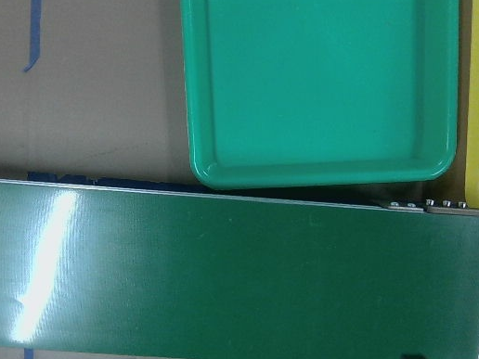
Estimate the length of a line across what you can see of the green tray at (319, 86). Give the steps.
True size: about 25.0 cm
Edge pixels: (187, 88), (457, 88)
Apparent size = 457 - 187 = 270 px
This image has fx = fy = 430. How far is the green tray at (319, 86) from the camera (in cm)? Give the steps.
Depth = focal length * true size / apparent size = 430 * 25.0 / 270 = 39.8 cm
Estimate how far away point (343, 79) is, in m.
0.42
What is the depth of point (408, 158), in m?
0.43
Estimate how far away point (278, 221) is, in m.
0.38
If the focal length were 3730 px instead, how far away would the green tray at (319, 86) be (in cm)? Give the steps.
Depth = focal length * true size / apparent size = 3730 * 25.0 / 270 = 345.4 cm
